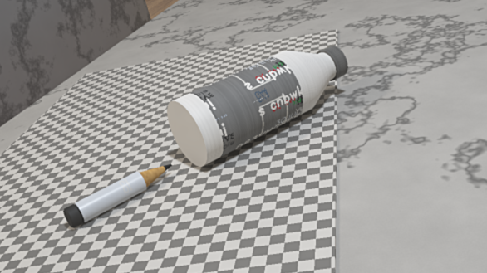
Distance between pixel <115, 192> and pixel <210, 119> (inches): 3.4 inches
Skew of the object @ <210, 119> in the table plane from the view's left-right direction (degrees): 35 degrees
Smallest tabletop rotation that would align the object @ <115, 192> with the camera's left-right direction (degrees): 36 degrees
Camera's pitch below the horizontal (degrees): 24 degrees
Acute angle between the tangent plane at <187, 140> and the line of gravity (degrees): 0 degrees
